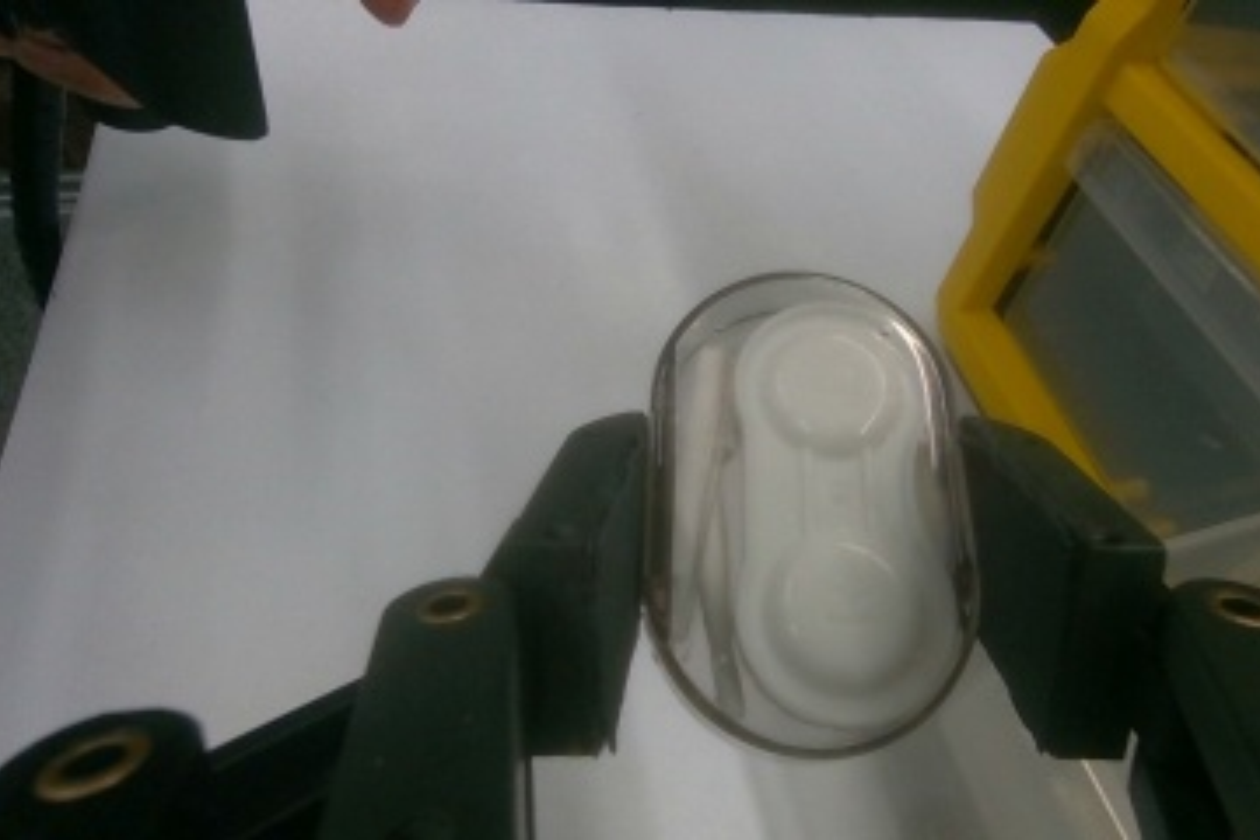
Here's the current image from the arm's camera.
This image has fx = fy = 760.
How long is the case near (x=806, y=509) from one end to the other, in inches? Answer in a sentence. Lengthwise, the case near (x=806, y=509) comes in at around 2.2 inches.
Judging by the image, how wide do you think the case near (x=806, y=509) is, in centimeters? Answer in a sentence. The physical width of the case near (x=806, y=509) comes out to 3.6 centimeters.
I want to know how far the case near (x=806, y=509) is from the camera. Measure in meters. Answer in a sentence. The case near (x=806, y=509) is at a depth of 0.081 meters.
